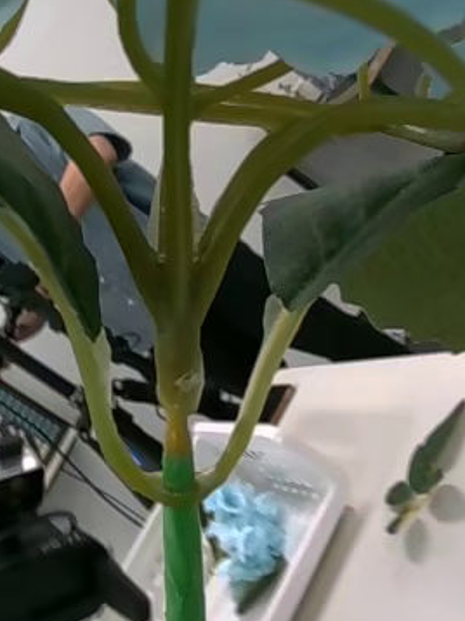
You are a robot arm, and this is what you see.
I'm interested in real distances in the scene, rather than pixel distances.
Point column 96, row 39 to point column 136, row 559, how far? Roughly is fine. 1.9 meters
How much farther from the camera is point column 66, row 505 than point column 460, row 573? Roughly is fine. 1.7 meters
I'd like the distance from the camera to point column 96, row 39. Roughly is fine. 2.3 meters
Next, the distance between point column 311, row 588 and point column 77, row 58. Roughly is fine. 2.0 meters
How far away from the viewer does point column 45, row 19 sit? Roughly is fine. 2.2 meters
